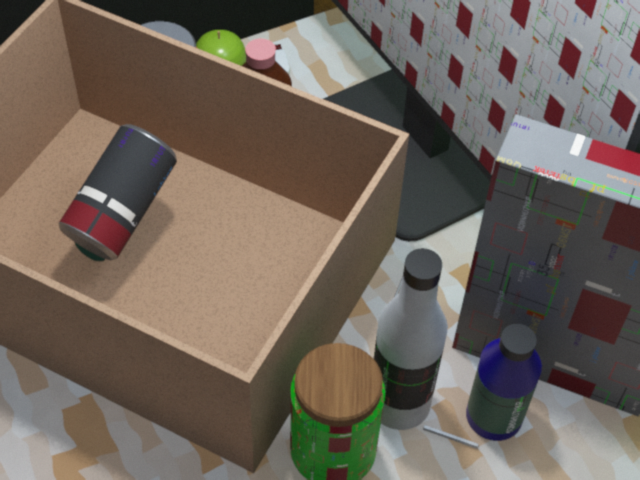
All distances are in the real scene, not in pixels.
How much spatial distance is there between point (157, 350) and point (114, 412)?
16.0cm

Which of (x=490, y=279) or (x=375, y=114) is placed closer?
(x=490, y=279)

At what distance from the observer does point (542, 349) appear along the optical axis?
3.507 ft

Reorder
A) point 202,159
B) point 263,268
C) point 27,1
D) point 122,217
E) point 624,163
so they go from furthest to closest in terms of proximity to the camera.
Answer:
point 27,1 → point 202,159 → point 263,268 → point 122,217 → point 624,163

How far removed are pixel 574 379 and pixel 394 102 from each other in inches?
15.67

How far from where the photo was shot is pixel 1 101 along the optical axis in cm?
115.0

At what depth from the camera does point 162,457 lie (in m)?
1.053

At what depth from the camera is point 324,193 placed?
1192mm

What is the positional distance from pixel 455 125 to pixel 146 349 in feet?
1.319

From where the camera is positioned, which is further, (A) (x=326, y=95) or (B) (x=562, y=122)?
(A) (x=326, y=95)

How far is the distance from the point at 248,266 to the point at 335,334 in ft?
0.402

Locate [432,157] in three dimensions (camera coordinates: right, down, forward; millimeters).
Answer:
(124, -91, 1262)

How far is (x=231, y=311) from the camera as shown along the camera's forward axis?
114.5 cm

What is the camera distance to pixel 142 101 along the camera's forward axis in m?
1.229

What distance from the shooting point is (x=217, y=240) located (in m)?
1.196

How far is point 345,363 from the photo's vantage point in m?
0.963

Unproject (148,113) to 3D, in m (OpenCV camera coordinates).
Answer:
(-0.186, -0.137, 1.240)
